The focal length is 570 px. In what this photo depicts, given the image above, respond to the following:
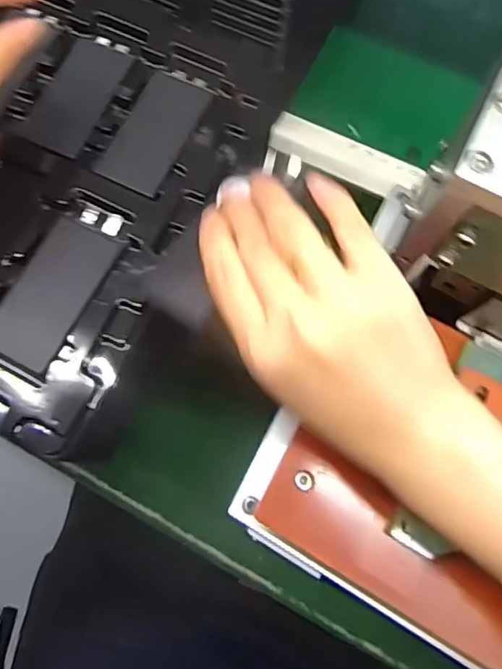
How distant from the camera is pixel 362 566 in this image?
0.324 meters

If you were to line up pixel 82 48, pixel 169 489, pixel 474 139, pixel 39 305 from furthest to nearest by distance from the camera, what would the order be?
pixel 169 489
pixel 82 48
pixel 39 305
pixel 474 139

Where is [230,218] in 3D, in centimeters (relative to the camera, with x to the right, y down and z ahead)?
(-1.0, -5.4, 25.8)

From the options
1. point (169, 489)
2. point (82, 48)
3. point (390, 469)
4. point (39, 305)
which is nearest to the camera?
point (390, 469)

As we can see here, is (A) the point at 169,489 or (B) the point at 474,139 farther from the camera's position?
(A) the point at 169,489

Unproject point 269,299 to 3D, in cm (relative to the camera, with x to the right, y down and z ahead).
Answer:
(0.7, -1.6, 22.9)

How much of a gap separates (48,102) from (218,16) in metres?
0.132

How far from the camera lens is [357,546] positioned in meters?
0.323

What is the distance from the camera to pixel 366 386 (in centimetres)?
22.7

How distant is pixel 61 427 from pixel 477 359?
0.220 meters

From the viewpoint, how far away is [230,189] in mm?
268

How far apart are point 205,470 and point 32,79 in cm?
28.5

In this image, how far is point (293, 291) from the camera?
0.225m

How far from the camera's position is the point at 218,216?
0.262 metres

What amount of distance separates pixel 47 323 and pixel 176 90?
167 mm

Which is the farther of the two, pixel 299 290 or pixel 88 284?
pixel 88 284

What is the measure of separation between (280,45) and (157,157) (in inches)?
5.44

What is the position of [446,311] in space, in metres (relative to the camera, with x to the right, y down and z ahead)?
(0.110, -0.016, 0.334)

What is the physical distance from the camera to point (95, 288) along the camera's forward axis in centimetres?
31.9

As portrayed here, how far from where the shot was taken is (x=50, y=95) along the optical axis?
0.343m

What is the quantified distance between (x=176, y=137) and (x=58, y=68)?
95 mm

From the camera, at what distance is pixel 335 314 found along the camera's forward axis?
0.721ft

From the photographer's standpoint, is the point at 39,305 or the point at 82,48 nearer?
the point at 39,305
